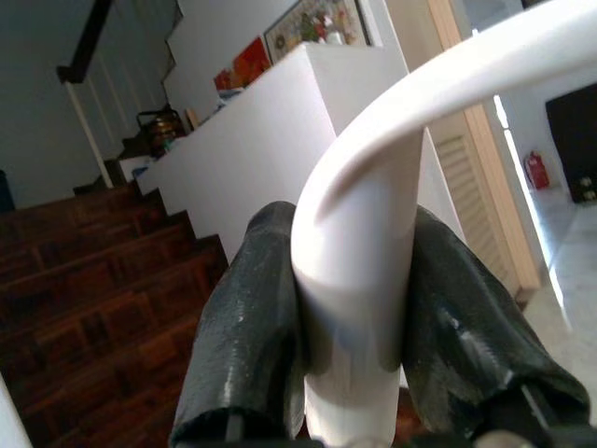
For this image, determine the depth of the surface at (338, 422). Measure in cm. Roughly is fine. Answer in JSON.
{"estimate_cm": 8}

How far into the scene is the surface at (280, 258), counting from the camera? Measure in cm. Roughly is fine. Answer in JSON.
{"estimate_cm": 7}

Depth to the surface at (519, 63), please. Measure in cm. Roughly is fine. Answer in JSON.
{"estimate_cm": 7}

